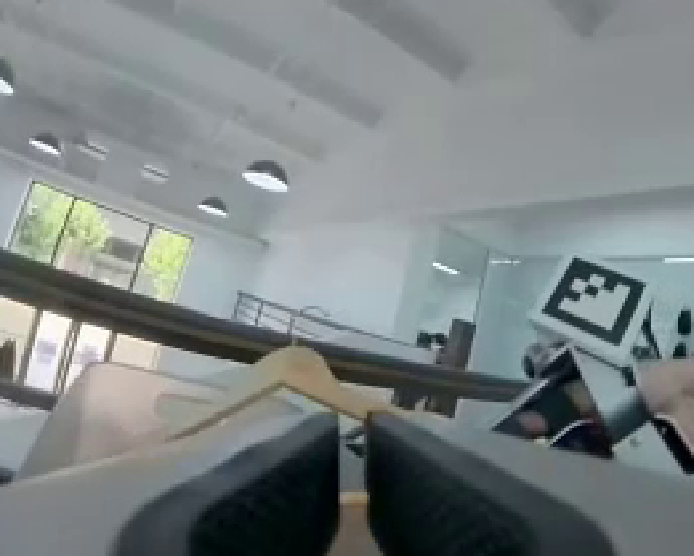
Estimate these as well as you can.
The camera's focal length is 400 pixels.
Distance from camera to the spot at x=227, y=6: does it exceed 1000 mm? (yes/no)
yes
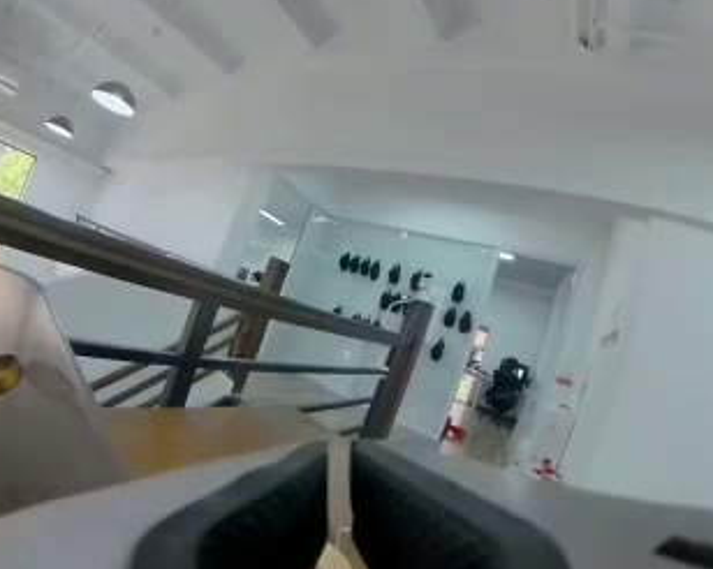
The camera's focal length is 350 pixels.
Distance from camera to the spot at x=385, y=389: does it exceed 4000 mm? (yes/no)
no
